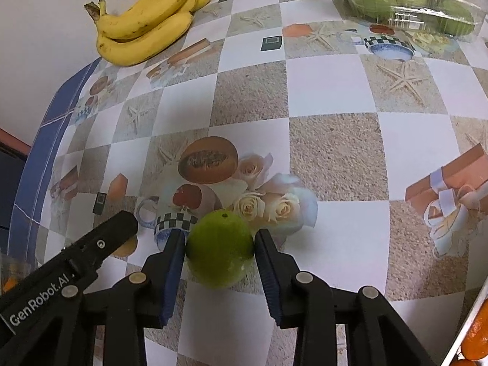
Q1. How wide is the green apple at pixel (220, 246), for grasping purposes? Roughly is fine.
A1. 3 cm

Q2. What distance separates the green apple at pixel (220, 246) from the camera? Roughly is fine.
A2. 10 cm

